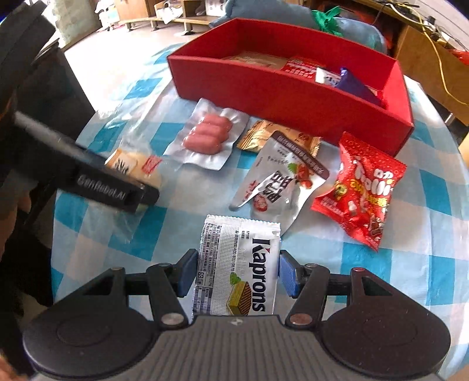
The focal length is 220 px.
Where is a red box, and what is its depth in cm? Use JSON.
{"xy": [292, 101], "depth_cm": 18.9}
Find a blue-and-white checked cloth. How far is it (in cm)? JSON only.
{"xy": [404, 257], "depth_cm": 15.4}
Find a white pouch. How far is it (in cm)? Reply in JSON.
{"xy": [176, 150], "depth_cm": 21.3}
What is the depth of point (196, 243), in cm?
17.9
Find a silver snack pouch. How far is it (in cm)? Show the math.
Position in the image: (284, 175)
Edge pixels: (250, 167), (303, 204)
Apparent size = √((303 − 250)² + (204 − 167)²) = 65 px
Physical size ≈ 5.3 cm
Distance = focal length × physical size / apparent size = 220 × 5.3 / 65 = 17.9 cm
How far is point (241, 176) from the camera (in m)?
0.201
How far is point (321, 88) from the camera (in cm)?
16.1
